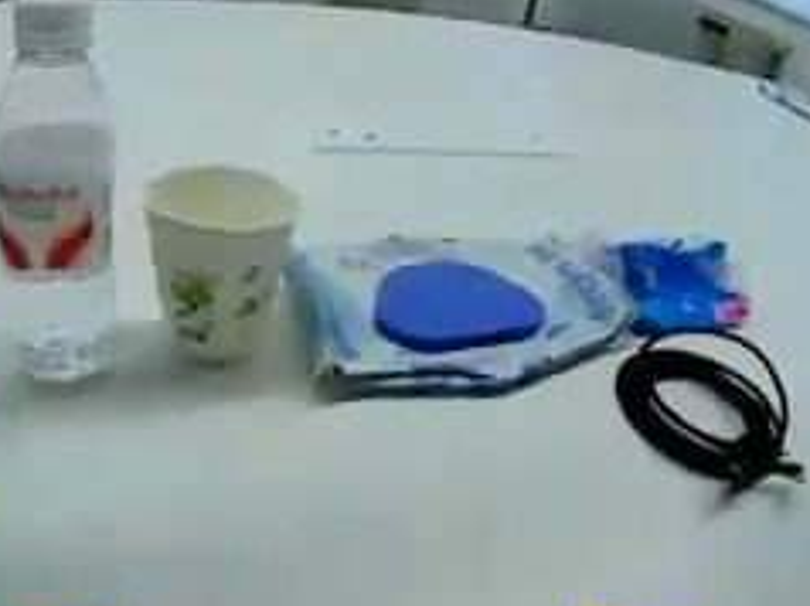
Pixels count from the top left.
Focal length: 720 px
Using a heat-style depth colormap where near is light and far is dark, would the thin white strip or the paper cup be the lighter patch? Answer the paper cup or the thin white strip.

the paper cup

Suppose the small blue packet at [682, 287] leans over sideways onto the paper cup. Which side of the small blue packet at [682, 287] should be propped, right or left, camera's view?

left

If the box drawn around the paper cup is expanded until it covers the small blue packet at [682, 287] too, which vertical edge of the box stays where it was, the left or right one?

left

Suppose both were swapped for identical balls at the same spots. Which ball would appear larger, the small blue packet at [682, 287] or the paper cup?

the paper cup

